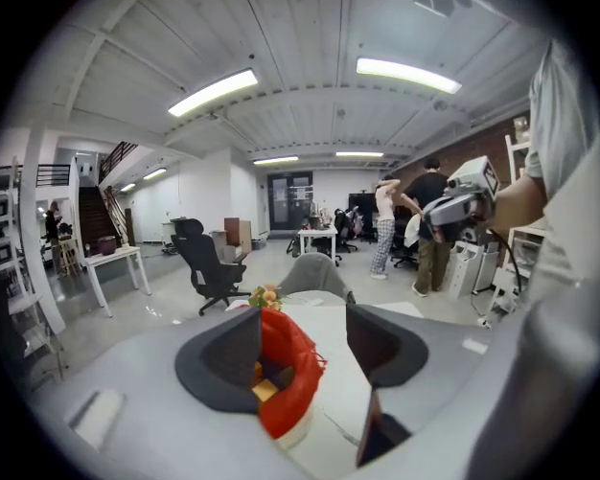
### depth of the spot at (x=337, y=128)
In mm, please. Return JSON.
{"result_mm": 2629}

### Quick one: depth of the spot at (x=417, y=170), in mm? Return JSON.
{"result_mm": 3185}

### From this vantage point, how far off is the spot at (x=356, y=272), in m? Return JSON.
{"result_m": 2.47}

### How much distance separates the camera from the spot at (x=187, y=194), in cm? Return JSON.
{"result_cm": 337}

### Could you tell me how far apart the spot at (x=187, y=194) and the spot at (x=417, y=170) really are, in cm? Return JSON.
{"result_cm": 657}

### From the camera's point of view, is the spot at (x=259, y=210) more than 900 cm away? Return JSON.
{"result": false}

